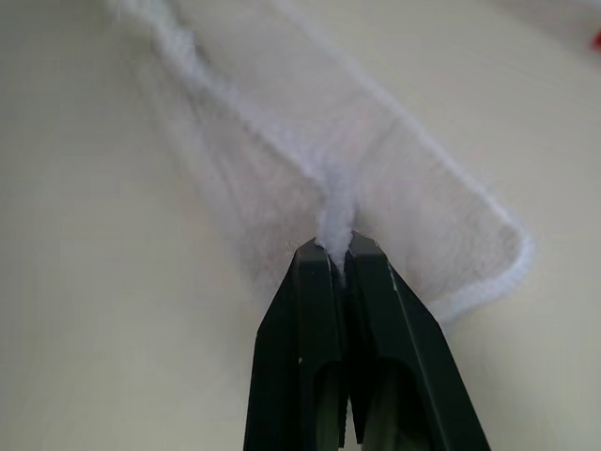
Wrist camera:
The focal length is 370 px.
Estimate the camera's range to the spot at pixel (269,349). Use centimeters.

Around 6.1 cm

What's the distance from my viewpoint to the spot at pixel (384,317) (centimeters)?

Around 6.1 cm

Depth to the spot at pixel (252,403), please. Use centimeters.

Around 5.5 cm

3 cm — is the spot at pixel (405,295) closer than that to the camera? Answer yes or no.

No

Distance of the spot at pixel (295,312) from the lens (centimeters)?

Around 6.6 cm

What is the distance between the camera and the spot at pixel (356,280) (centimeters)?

Around 6.9 cm

